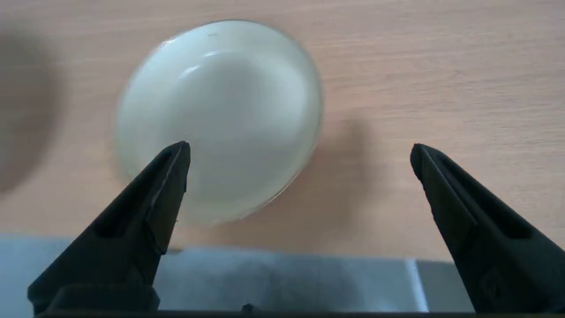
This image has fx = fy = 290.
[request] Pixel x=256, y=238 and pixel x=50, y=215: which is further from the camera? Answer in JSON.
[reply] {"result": "pixel x=50, y=215"}
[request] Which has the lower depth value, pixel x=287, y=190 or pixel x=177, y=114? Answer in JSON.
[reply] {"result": "pixel x=287, y=190"}
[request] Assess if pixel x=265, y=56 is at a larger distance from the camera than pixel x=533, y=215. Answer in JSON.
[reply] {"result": true}
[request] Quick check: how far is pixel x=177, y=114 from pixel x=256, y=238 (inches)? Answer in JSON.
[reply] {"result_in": 4.2}
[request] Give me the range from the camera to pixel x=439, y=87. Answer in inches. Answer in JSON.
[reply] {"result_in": 7.3}
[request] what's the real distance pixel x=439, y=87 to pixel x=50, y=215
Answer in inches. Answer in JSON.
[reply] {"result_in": 10.8}
